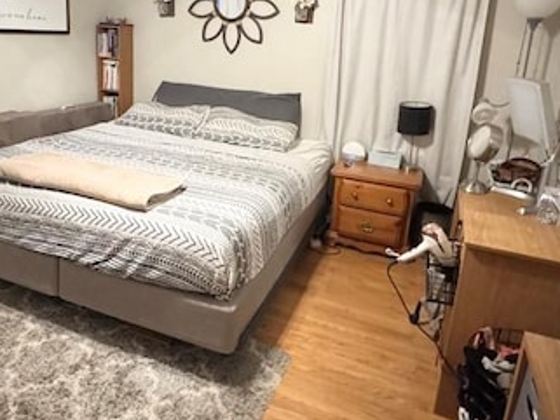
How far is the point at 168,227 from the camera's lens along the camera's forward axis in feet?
6.23

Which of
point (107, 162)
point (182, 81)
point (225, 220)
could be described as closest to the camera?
point (225, 220)

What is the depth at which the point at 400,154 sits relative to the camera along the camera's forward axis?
3.37 m

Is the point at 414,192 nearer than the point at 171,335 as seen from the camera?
No

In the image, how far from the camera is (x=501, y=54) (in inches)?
121

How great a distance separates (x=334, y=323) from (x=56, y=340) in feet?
4.50

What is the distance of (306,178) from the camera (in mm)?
2834

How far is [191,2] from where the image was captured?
352 centimetres

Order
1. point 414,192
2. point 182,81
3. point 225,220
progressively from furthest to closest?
1. point 182,81
2. point 414,192
3. point 225,220

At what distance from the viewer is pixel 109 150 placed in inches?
110

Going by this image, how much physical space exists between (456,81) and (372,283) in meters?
1.50

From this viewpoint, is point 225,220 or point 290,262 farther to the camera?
point 290,262

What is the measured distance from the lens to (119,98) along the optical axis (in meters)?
3.84

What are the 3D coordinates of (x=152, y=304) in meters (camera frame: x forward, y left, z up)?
(2.01, 0.58, -0.40)

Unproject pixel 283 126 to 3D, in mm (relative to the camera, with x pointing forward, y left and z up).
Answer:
(3320, -8, 646)

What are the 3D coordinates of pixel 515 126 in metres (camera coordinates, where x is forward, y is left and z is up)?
(2.51, -1.24, 0.47)

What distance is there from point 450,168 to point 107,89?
2.94 metres

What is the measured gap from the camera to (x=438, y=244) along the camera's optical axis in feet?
7.11

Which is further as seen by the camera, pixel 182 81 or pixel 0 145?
pixel 182 81

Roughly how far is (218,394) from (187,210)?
2.54 feet

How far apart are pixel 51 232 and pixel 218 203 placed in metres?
0.80

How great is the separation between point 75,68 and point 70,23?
382mm

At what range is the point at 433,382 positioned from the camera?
217 cm
